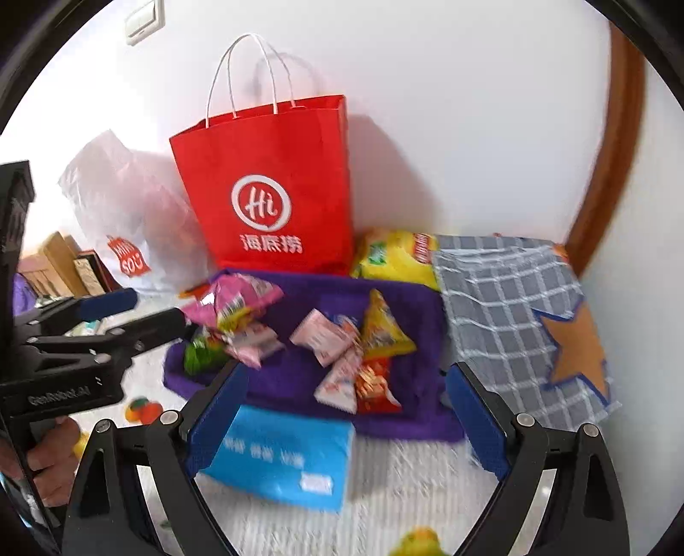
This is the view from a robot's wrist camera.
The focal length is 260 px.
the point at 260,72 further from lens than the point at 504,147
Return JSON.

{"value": false}

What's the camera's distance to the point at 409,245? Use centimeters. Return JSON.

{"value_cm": 41.1}

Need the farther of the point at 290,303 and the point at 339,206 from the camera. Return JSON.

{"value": "point at 290,303"}

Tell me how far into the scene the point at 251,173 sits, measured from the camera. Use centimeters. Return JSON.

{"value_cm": 28.0}

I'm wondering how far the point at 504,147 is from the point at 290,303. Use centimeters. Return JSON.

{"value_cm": 42.1}

